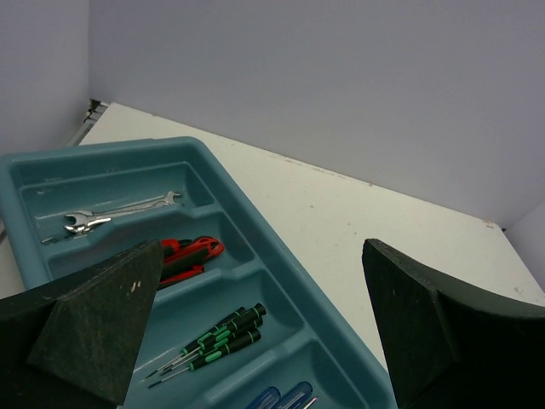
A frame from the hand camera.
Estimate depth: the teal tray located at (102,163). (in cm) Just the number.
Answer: 47.8
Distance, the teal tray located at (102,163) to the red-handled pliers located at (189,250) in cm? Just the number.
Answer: 17.9
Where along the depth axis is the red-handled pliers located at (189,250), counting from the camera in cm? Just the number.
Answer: 46.6
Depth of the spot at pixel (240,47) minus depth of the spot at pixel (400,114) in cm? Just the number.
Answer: -9.8
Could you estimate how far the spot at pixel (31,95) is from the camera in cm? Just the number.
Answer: 48.6
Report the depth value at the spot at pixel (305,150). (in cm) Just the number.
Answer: 80.7
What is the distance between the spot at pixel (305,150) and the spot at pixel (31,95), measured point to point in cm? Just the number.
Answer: 53.9
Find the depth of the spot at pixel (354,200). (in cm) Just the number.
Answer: 78.8
